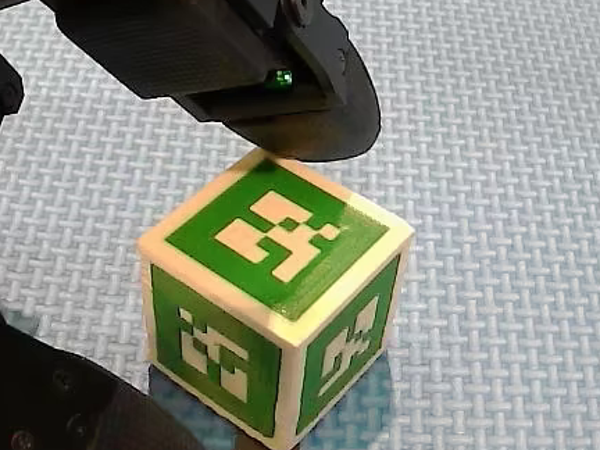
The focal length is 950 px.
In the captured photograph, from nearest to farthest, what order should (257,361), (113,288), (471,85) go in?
(257,361) < (113,288) < (471,85)

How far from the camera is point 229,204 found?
0.164 meters

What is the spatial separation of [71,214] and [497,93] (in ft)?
0.376

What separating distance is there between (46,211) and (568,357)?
118 mm

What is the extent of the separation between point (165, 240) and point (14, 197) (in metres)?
0.067

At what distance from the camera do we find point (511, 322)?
0.625ft

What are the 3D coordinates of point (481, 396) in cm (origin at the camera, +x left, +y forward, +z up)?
(-3.6, 17.8, -3.3)

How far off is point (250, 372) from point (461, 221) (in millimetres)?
75

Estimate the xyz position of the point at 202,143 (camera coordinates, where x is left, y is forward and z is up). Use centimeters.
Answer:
(2.3, 22.2, 1.9)

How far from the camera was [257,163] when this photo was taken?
0.172 meters

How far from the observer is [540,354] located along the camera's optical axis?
0.608 feet

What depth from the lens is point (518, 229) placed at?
0.685 feet

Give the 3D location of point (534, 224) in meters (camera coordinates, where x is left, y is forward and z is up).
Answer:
(-0.054, 0.210, 0.000)

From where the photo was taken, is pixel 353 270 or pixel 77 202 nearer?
pixel 353 270

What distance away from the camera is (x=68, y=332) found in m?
0.183

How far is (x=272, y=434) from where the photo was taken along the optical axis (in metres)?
0.162

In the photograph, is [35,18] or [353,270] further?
[35,18]

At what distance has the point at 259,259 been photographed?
155mm

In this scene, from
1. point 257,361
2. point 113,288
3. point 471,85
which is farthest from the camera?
point 471,85

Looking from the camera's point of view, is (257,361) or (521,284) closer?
(257,361)

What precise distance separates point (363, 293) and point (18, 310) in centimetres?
7.4

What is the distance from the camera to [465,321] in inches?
7.49

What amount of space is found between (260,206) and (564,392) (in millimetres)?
72
